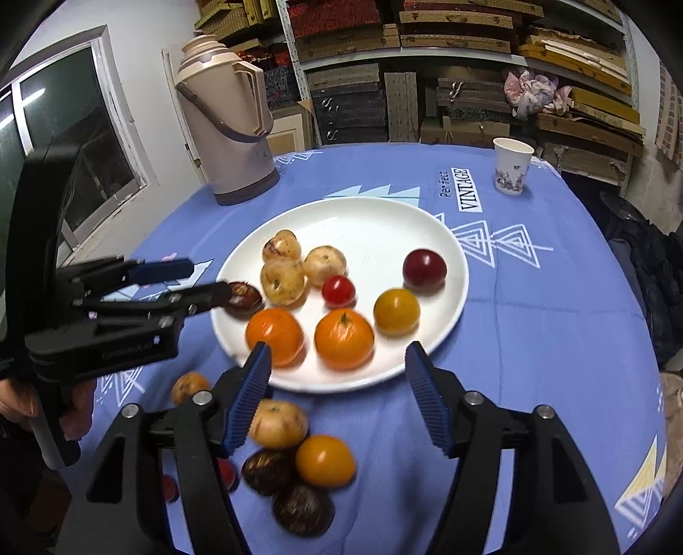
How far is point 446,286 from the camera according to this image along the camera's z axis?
230 millimetres

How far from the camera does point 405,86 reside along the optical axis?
3.298 feet

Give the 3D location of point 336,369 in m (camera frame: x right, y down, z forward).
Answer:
(-0.001, 0.068, 0.194)

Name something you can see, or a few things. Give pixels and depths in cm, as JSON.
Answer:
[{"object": "dark plum", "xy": [424, 270], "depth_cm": 22.0}, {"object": "brown chestnut", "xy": [246, 299], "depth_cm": 24.3}, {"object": "paper cup", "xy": [512, 165], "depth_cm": 31.6}, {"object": "red tomato", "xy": [338, 291], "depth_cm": 23.1}, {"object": "white plate", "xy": [376, 222], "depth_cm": 32.4}, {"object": "yellow tomato", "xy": [396, 311], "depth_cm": 19.5}]

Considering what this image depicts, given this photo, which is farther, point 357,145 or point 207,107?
point 357,145

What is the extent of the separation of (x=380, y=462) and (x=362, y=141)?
1.48 m

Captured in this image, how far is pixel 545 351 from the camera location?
0.17 m

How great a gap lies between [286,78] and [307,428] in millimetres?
1614

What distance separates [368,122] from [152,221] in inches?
51.64

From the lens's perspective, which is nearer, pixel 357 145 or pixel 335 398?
pixel 335 398

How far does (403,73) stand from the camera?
37.71 inches

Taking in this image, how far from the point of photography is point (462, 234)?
30.4 centimetres

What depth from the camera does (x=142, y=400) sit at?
209 millimetres

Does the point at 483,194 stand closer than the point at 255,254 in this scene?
No

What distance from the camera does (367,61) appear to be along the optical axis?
3.164 ft

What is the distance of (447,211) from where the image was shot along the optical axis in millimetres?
346

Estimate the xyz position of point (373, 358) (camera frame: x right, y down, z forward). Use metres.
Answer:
(0.029, 0.062, 0.202)

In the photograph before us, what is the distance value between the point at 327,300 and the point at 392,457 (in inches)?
5.67
